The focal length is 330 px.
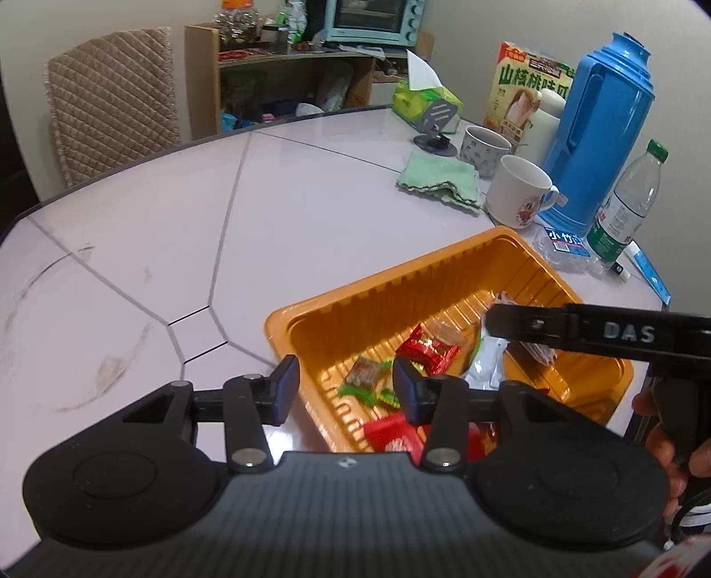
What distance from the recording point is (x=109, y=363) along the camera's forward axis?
0.787 feet

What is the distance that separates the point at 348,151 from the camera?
1.732ft

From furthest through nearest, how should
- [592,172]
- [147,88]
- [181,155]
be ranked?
[147,88] > [181,155] > [592,172]

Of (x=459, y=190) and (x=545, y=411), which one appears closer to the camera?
(x=545, y=411)

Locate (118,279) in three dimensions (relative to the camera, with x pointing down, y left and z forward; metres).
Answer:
(-0.002, 0.249, 0.301)

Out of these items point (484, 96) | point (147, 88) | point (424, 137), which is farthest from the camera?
point (484, 96)

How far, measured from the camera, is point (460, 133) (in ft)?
2.192

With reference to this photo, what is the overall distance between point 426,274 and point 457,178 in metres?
0.253

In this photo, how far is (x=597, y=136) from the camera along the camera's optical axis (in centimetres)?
34.7

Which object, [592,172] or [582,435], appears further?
[592,172]

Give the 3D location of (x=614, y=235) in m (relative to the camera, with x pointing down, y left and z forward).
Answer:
(-0.064, -0.377, 0.350)

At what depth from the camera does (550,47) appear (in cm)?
72.3

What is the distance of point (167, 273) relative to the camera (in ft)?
1.038

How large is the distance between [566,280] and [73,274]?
639 millimetres

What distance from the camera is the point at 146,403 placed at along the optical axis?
0.077 metres

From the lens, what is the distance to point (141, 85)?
756mm

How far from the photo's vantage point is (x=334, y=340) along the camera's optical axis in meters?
0.258

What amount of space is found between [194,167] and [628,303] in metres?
0.713

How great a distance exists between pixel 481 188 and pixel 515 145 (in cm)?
21.4

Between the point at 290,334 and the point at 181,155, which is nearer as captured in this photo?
the point at 290,334

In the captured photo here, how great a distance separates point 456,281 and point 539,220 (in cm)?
28.9

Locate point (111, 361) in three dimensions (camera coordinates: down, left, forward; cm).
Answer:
(7.3, 21.6, 24.1)

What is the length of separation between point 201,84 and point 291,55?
30.9 cm
